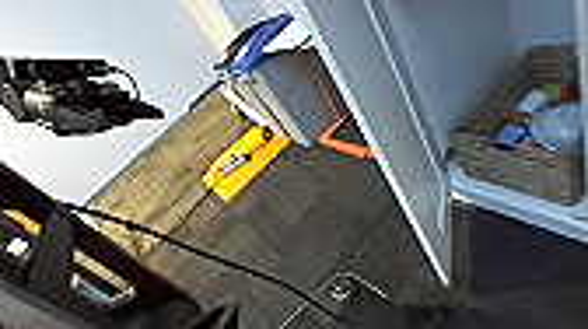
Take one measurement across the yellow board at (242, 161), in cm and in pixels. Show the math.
Real size: about 49.3 cm
Opposite edges: (215, 189), (264, 139)
Size in the image = sqrt((264 - 215)^2 + (189 - 139)^2) = 70 px
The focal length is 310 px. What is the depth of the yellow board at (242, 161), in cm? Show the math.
Distance from the camera = focal length * real size / size in the image = 310 * 49.3 / 70 = 218.3 cm
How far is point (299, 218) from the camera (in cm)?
151.4
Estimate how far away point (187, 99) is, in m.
2.196
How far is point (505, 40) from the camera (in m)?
1.053
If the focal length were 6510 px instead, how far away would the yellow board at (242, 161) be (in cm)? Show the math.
Distance from the camera = focal length * real size / size in the image = 6510 * 49.3 / 70 = 4584.9 cm
